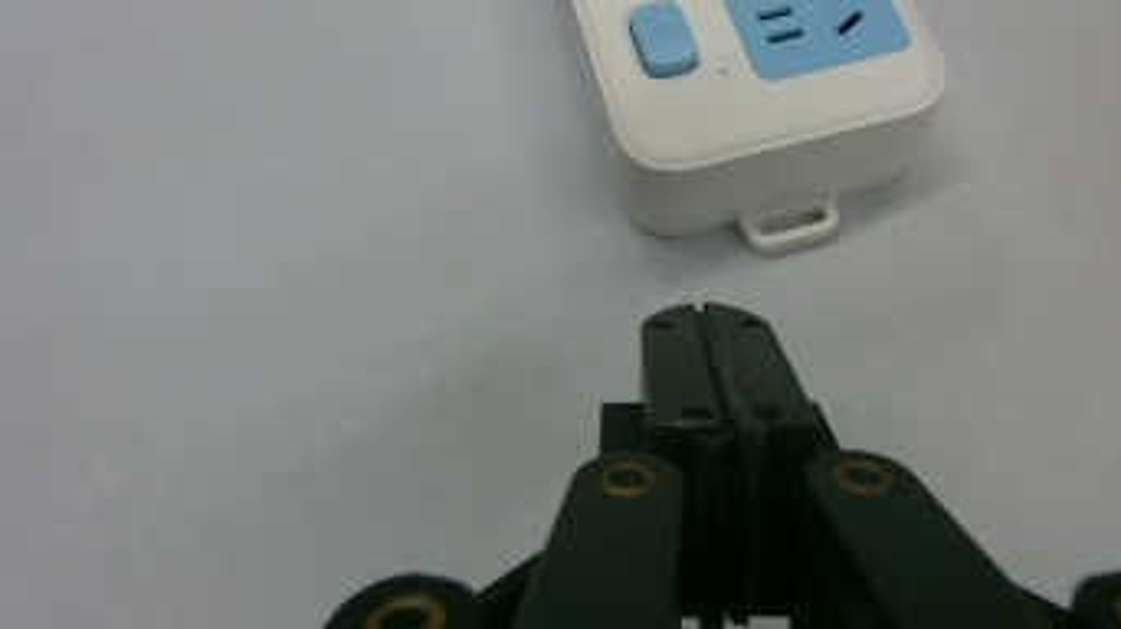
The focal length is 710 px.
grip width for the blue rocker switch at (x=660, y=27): 0.5 inches
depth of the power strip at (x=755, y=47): 5.9 inches
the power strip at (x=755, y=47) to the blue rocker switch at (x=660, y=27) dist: 0.8 inches
